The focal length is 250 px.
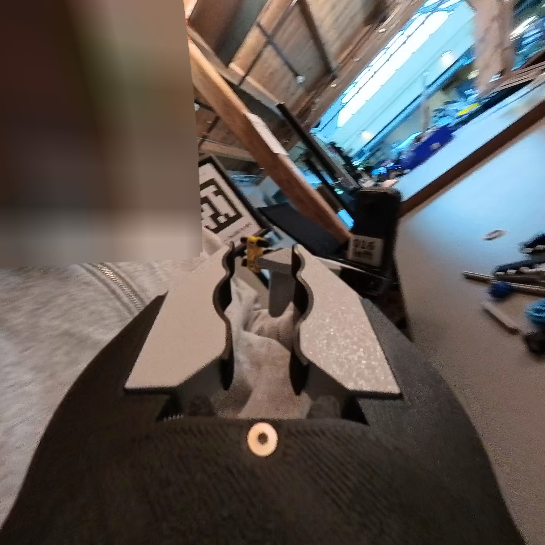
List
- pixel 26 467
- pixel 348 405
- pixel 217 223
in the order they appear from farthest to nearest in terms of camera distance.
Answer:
pixel 217 223 → pixel 26 467 → pixel 348 405

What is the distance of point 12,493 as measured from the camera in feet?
0.383

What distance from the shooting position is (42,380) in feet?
0.495

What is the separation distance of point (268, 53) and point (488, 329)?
16.058 feet

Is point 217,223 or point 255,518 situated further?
point 217,223

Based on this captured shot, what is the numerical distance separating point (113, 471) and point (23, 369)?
0.535ft

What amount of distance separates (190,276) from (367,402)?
7.6 centimetres

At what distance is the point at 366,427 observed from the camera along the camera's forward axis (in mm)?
54

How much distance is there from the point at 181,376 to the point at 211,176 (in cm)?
78.2

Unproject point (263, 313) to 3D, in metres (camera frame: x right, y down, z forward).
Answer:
(-0.014, 0.060, 0.373)

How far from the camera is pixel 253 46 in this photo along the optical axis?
3365 mm

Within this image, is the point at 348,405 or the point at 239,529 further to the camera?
the point at 348,405

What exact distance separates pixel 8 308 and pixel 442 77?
21.510ft

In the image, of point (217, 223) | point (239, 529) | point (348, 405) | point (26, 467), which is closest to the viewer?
point (239, 529)

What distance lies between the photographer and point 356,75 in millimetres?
4944

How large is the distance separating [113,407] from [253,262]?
4.56 inches

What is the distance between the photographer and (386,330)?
0.267 feet

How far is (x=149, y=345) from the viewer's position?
7.3 centimetres

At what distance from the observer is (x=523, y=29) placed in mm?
3493

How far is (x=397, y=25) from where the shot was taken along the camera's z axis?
4595 mm

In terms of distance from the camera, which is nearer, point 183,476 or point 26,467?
point 183,476

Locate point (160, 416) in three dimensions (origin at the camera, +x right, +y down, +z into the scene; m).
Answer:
(-0.026, 0.033, 0.058)

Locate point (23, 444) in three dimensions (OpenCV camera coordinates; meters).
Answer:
(-0.131, 0.090, 0.128)
